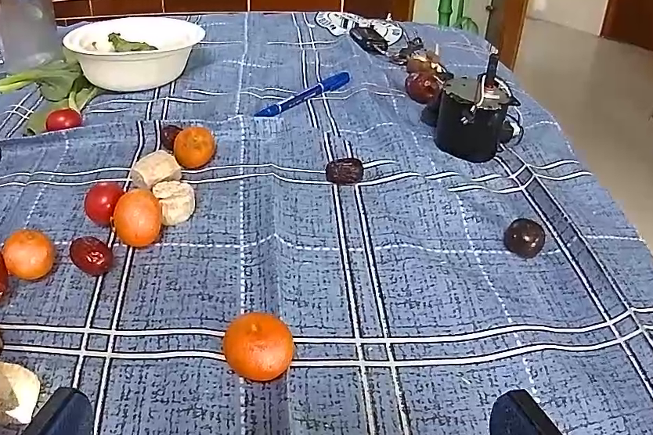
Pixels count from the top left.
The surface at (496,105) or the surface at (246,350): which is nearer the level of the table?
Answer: The one that's lower is the surface at (246,350).
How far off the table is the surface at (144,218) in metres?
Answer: The surface at (144,218) is 0.021 m above the table.
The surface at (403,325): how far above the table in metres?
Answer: The surface at (403,325) is 0.000 m above the table.
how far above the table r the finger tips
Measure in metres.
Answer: The tool tip's height over the table is 0.086 m.
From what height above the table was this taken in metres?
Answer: The lens's height over the table is 0.201 m.
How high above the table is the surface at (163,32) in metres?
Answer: Relative to the table, the height of the surface at (163,32) is 0.044 m.
